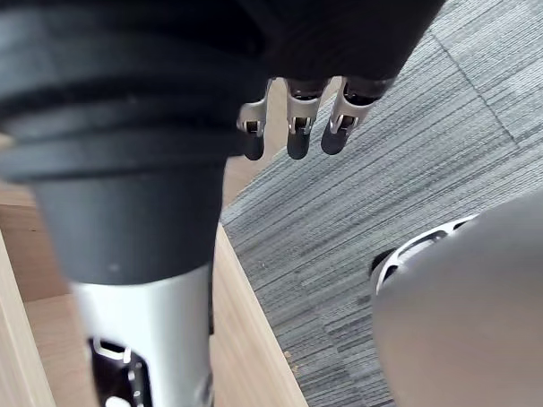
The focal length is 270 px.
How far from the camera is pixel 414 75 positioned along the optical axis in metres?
0.561

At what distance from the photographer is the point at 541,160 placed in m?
0.479

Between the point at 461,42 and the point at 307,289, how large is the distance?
576 mm

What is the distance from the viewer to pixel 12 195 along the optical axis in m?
0.264

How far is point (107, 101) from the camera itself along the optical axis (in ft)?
0.122

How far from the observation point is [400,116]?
0.560 m

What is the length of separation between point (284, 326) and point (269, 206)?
0.904ft

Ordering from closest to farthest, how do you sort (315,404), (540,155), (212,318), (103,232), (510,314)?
(103,232), (212,318), (510,314), (540,155), (315,404)

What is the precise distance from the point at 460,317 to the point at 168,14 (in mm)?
161

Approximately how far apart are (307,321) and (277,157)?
37.6 cm

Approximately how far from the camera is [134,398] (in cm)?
5.1

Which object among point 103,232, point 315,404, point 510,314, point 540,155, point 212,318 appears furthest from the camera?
point 315,404

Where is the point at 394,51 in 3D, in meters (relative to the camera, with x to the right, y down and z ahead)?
(0.030, -0.037, 0.068)

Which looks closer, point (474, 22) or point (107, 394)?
point (107, 394)

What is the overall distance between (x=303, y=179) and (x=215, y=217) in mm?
568

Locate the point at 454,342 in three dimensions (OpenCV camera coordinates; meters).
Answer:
(0.086, 0.065, 0.127)

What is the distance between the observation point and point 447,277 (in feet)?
0.484

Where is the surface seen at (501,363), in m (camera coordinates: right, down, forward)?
(0.093, 0.065, 0.109)

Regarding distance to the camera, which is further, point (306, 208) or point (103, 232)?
point (306, 208)

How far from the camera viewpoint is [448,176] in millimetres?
523

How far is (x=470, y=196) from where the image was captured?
50.8 centimetres

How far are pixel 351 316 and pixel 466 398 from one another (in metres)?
0.470

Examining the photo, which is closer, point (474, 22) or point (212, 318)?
point (212, 318)
